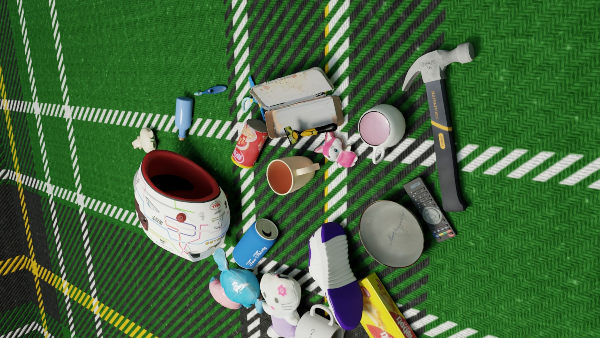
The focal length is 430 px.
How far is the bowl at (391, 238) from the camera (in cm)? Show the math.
Edge pixels: (391, 201), (391, 267)
Real span across the line of sight: about 14.3 cm
Span in the image = 267 - 201 = 66 px
Distance from the camera = focal length * real span / span in the image = 430 * 14.3 / 66 = 93.2 cm
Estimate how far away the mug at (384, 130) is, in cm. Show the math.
Edge pixels: (362, 114), (383, 159)
Real span across the line of sight: about 10.1 cm
Span in the image = sqrt((383 - 362)^2 + (159 - 114)^2) = 50 px
Distance from the camera = focal length * real span / span in the image = 430 * 10.1 / 50 = 86.9 cm
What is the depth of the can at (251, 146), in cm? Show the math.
Edge pixels: (260, 120), (241, 167)
Real span across the line of sight: about 13.5 cm
Span in the image = sqrt((260 - 241)^2 + (167 - 120)^2) = 51 px
Distance from the camera = focal length * real span / span in the image = 430 * 13.5 / 51 = 113.8 cm
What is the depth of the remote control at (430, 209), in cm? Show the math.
Edge pixels: (411, 180), (447, 239)
Real span across the line of sight: about 14.1 cm
Span in the image = sqrt((447 - 411)^2 + (239 - 180)^2) = 69 px
Distance from the camera = focal length * real span / span in the image = 430 * 14.1 / 69 = 87.9 cm
